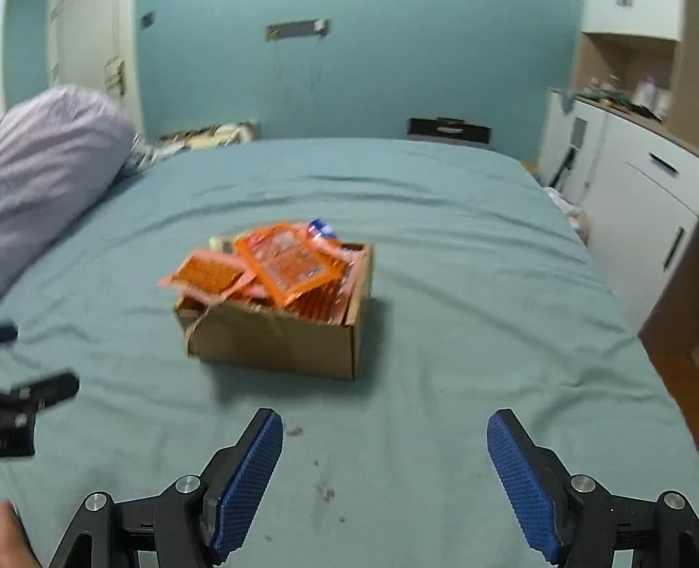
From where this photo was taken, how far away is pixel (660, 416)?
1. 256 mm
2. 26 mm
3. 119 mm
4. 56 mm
1
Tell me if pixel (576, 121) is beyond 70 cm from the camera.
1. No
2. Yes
2
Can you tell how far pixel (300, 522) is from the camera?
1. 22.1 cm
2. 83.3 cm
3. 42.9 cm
1
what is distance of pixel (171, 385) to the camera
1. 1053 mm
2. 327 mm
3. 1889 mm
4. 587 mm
2
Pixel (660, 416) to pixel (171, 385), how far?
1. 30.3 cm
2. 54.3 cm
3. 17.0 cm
2
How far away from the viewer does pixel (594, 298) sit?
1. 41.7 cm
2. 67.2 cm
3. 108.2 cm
1
